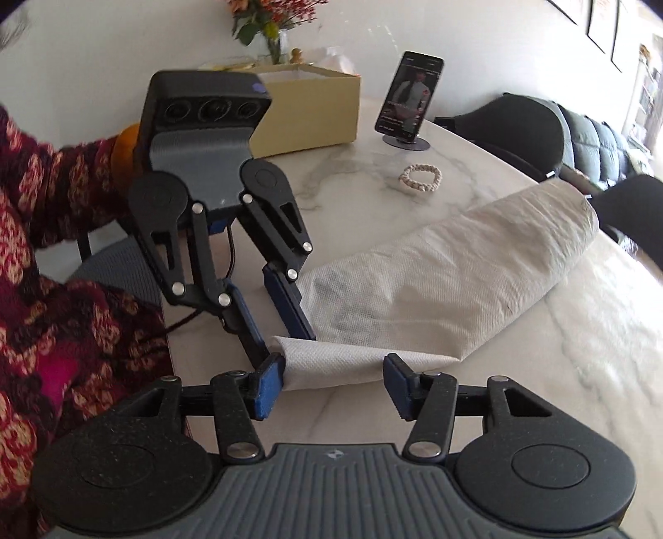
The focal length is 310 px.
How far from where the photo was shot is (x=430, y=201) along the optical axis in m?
0.362

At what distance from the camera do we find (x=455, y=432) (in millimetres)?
169

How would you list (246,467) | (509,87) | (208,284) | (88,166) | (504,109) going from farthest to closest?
(509,87) > (504,109) > (88,166) > (208,284) > (246,467)

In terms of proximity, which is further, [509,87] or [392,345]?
[509,87]

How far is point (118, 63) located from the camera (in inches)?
19.24

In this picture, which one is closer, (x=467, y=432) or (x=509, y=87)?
(x=467, y=432)

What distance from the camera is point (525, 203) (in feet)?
0.991

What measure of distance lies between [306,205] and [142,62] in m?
0.703

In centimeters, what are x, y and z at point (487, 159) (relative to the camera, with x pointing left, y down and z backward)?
(-28.8, -24.1, -49.8)

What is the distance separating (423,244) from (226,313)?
0.587 ft

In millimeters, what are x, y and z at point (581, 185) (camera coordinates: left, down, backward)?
(-988, -404, -892)

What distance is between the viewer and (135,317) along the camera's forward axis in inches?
10.20

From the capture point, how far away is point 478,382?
195 millimetres

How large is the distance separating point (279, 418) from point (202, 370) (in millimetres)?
63

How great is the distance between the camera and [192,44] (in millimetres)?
561

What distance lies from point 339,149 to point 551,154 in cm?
90.3

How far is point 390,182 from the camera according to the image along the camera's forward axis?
1.273 feet
